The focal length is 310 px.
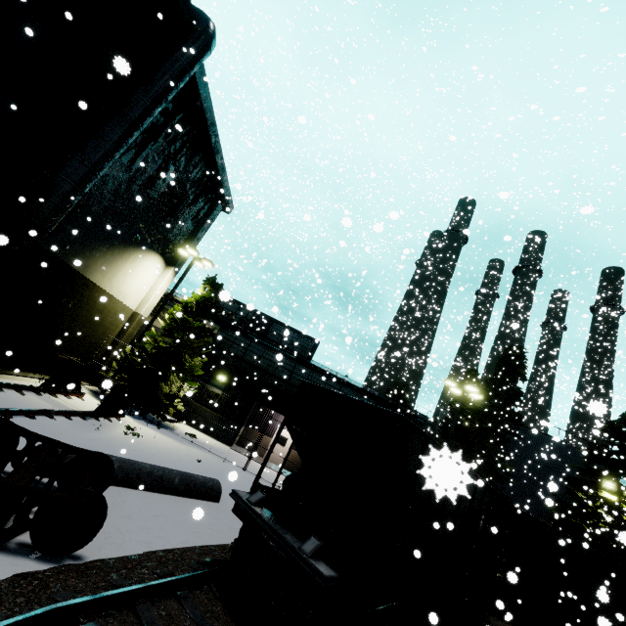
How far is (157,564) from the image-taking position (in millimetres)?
5914

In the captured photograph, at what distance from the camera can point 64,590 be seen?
173 inches

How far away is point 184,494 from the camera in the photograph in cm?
973

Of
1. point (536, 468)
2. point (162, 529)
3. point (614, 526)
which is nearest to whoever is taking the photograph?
point (162, 529)

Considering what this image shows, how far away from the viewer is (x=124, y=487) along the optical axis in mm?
8422

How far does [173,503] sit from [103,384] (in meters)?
5.90

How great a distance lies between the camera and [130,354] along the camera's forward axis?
1834 cm

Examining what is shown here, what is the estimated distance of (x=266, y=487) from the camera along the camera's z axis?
7.62 m

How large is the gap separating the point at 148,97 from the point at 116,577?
14.2m

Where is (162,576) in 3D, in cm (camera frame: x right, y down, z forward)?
(-263, 462, 548)

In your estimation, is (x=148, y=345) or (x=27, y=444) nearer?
(x=27, y=444)

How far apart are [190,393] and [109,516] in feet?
9.68

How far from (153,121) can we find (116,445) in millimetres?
14137

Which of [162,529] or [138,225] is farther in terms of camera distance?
[138,225]

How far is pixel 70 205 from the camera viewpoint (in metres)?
10.5

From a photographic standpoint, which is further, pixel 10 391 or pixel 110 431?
pixel 110 431

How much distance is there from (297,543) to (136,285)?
59.9ft

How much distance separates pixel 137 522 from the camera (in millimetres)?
7113

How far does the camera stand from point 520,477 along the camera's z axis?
31.4 meters

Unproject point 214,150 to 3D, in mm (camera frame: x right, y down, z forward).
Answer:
(-5879, -9740, 18719)

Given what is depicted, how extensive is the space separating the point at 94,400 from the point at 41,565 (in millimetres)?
12635

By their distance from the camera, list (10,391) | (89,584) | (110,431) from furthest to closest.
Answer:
(110,431), (10,391), (89,584)

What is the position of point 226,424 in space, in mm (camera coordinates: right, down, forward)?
(-6136, 7939, 22188)
